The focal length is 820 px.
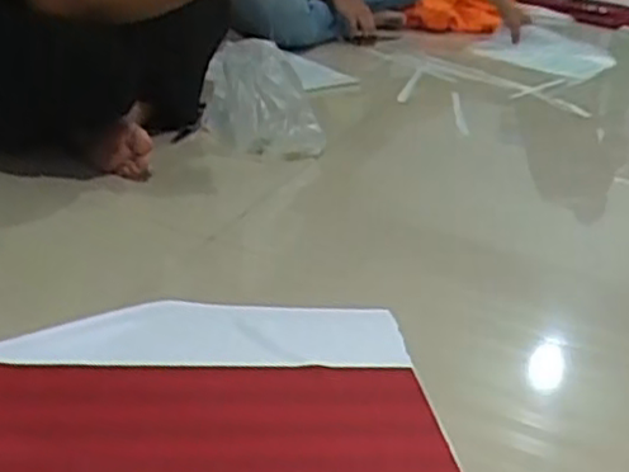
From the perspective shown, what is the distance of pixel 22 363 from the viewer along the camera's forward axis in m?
0.73

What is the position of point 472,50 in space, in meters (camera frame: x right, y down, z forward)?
(0.392, -0.462, 2.063)

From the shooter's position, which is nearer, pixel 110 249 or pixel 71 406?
pixel 71 406

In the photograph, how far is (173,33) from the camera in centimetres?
103.0

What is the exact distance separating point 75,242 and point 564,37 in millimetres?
1711

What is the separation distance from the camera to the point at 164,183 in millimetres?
1116

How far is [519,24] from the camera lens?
2.25m

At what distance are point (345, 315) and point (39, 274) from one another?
398 millimetres

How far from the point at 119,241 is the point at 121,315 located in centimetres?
26.6

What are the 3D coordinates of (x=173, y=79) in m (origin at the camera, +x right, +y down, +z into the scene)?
(-0.196, -0.218, 1.134)

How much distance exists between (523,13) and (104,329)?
1929 millimetres

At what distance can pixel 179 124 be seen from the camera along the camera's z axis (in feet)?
4.10

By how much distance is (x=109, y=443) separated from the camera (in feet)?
2.17

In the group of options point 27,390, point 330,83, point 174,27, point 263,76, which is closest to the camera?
point 27,390

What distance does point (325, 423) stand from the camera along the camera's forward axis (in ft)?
2.35

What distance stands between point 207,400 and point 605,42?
6.465 feet

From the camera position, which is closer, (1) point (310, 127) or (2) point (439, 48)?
(1) point (310, 127)

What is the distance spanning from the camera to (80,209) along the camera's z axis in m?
1.05

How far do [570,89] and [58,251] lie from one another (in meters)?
1.43

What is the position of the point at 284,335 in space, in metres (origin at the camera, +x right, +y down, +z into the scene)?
(-0.030, 0.100, 0.828)

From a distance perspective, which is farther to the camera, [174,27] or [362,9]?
[362,9]

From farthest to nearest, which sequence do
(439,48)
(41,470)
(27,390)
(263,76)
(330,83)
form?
(439,48) > (330,83) > (263,76) > (27,390) > (41,470)

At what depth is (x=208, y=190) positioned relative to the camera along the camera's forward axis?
1.13 meters
